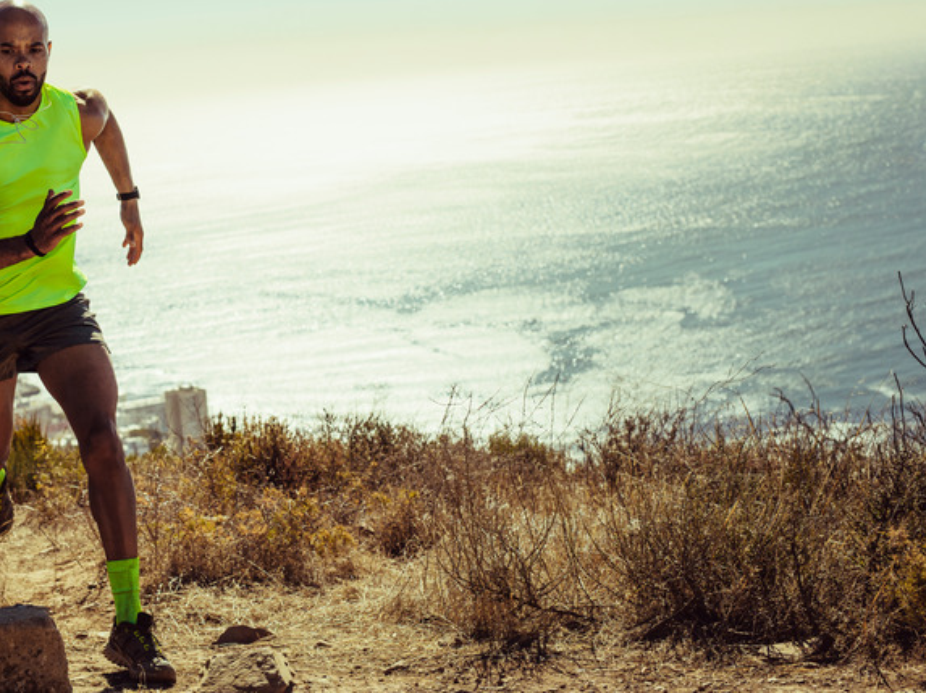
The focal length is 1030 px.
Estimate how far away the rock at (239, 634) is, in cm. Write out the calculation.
Endpoints: (219, 635), (272, 634)
Actual size ≈ 20.1 cm
Size in pixels = sqrt((272 - 219)^2 + (635 - 634)^2) = 53 px
Distance = focal length * actual size / size in pixels = 1030 * 20.1 / 53 = 390.6 cm
